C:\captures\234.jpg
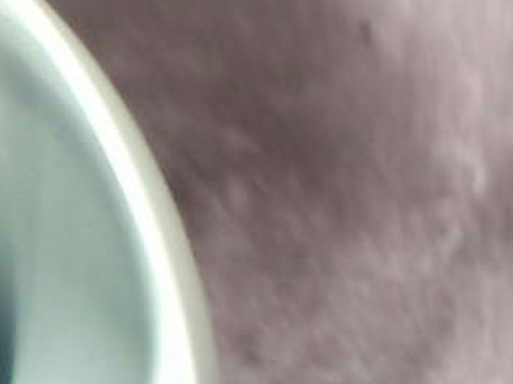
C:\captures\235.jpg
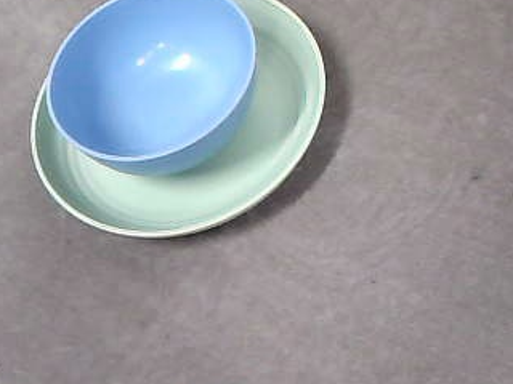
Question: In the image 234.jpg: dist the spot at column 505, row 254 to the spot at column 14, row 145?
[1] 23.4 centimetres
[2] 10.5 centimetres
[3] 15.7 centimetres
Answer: [2]

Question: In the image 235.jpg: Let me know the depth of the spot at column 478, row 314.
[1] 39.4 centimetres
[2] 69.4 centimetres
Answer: [1]

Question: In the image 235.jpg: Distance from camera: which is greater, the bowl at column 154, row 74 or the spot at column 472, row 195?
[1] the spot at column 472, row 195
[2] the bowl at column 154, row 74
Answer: [2]

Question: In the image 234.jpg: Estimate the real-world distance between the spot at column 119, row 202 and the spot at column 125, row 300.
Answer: 1.9 centimetres

